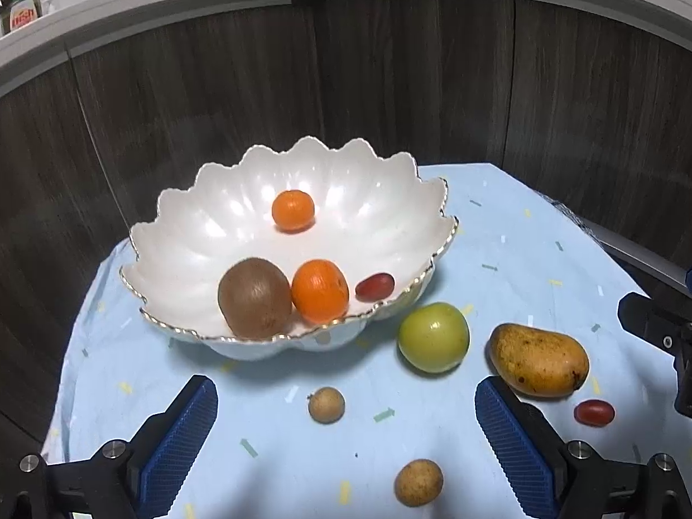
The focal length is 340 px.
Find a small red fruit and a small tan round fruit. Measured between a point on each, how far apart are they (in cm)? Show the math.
Small red fruit: pixel (375, 286), depth ≈ 25.8 cm
Small tan round fruit: pixel (326, 404), depth ≈ 19.9 cm
Difference across the image ≈ 7.9 cm
Depth difference = 25.8 - 19.9 = 5.9 cm
Straight-line distance = sqrt(difference across the image^2 + depth difference^2) = sqrt(7.9^2 + 5.9^2) = 9.9 cm
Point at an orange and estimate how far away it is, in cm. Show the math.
Pixel: (320, 290)
Edge pixels: (293, 304), (345, 279)
Size in the image = sqrt((345 - 293)^2 + (304 - 279)^2) = 58 px
Real size ≈ 4.1 cm
Depth = focal length * real size / size in the image = 340 * 4.1 / 58 = 24.0 cm
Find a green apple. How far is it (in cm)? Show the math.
Pixel: (433, 336)
Edge pixels: (398, 349), (468, 329)
Size in the image = sqrt((468 - 398)^2 + (349 - 329)^2) = 73 px
Real size ≈ 4.7 cm
Depth = focal length * real size / size in the image = 340 * 4.7 / 73 = 21.9 cm
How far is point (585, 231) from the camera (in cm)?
33.2
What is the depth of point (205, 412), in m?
0.10
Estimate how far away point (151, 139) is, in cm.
41.4
